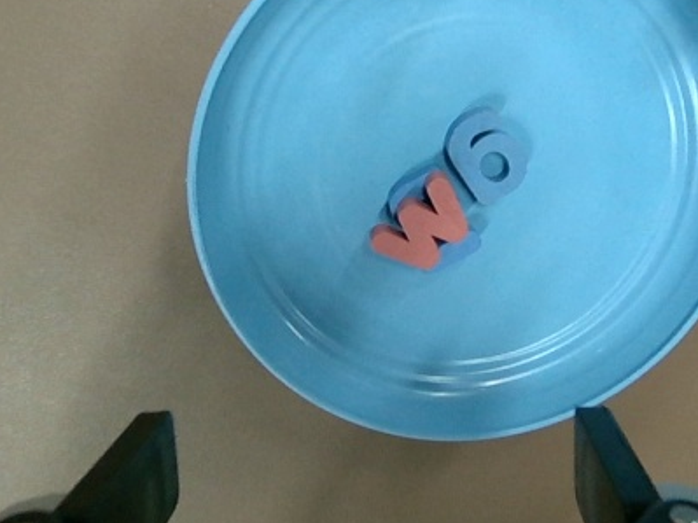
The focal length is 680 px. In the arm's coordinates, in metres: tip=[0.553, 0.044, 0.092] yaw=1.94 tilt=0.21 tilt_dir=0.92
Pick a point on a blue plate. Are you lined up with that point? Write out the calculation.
Blue plate: pixel (628, 277)
Going straight down, the gripper lands at: (362, 260)
Offset right in the image ~ 0.104 m
Offset up in the image ~ -0.013 m
Image right, in the arm's axes = (cos(yaw), sin(yaw)) = (cos(1.94), sin(1.94)) = (-0.361, 0.933)
Image up, in the arm's axes = (-sin(yaw), cos(yaw)) = (-0.933, -0.361)
Move = offset right * image right + offset up * image up = 0.104 * (-0.361, 0.933) + (-0.013) * (-0.933, -0.361) = (-0.025, 0.102) m
Goal = tip + move = (0.553, 0.044) + (-0.025, 0.102) = (0.528, 0.146) m
Distance to move = sqrt((-0.025)**2 + 0.102**2) = 0.105 m
Lined up (within 0.02 m)? 0.105 >= 0.02, so no
